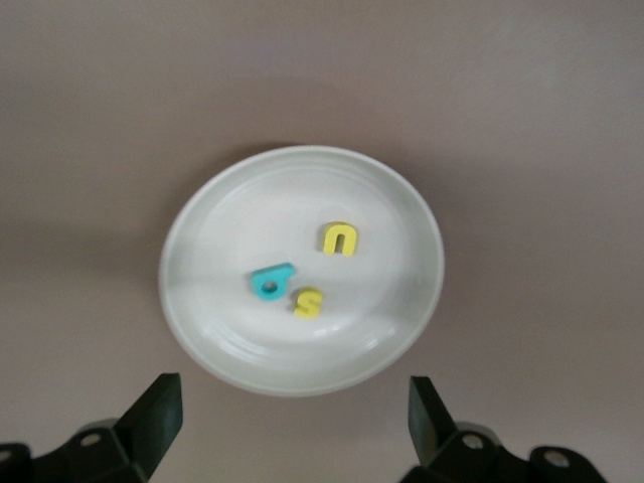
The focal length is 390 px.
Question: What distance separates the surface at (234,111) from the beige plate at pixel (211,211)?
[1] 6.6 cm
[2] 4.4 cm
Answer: 1

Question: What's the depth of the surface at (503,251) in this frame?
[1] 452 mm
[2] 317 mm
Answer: 2

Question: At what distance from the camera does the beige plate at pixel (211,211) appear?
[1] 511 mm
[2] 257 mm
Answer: 2

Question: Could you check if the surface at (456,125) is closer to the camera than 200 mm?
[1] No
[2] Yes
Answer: 1

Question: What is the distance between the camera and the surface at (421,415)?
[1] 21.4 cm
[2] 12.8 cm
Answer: 2

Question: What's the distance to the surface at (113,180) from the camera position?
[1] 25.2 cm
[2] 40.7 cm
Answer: 1

